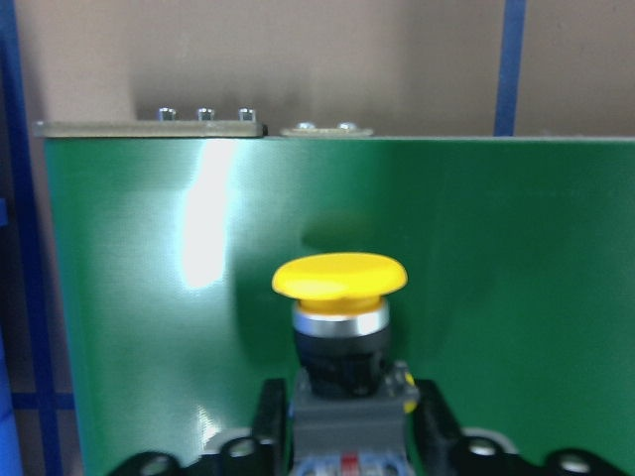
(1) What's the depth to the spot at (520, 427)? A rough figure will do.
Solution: 7 inches
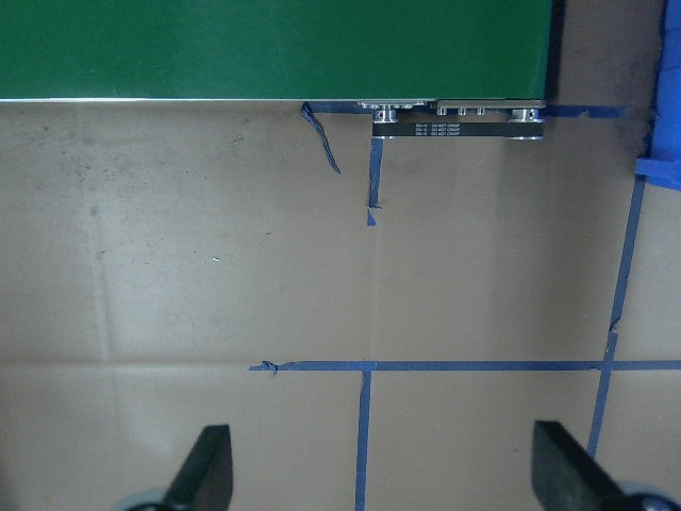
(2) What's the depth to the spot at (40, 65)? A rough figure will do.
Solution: 13 inches
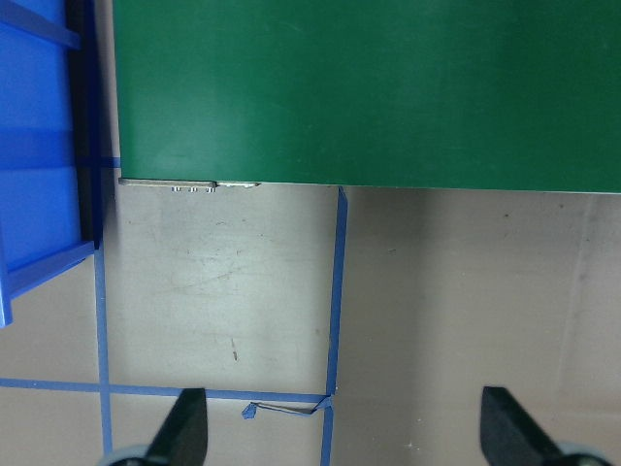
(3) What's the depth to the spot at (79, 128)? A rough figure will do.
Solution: 17 inches
